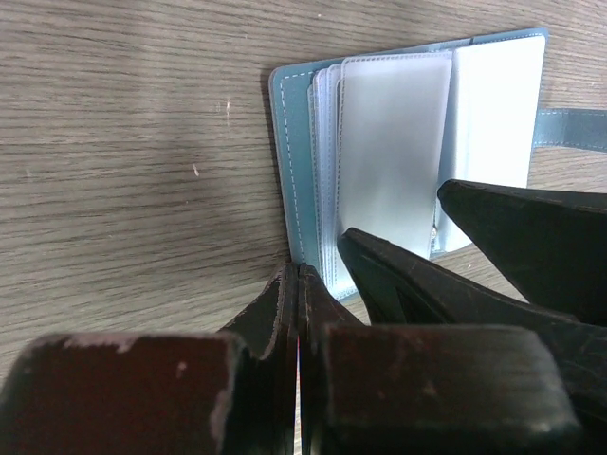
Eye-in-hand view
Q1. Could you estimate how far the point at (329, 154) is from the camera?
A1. 0.140 m

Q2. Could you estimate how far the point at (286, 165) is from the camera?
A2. 0.135 m

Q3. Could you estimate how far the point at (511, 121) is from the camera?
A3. 0.188 m

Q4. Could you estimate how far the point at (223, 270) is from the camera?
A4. 0.138 m

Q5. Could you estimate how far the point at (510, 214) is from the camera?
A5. 0.147 m

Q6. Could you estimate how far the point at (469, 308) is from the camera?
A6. 0.094 m

